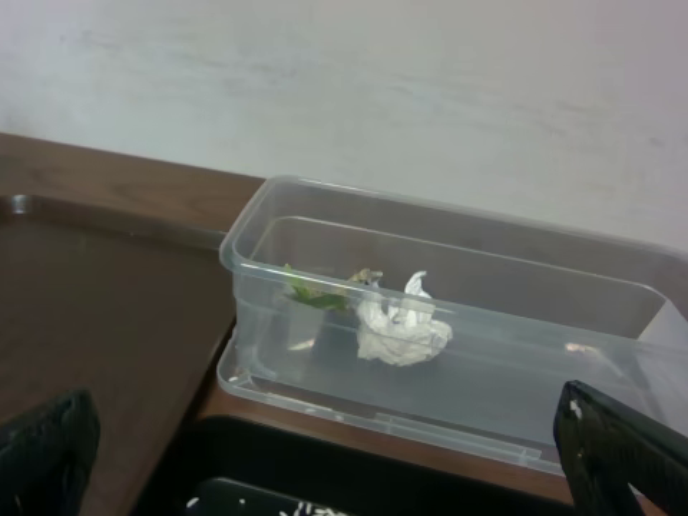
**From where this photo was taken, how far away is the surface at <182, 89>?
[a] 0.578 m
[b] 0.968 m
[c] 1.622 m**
a

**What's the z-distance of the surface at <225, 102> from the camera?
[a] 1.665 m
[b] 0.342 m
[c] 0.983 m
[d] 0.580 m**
d

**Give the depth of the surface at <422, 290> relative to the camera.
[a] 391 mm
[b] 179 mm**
a

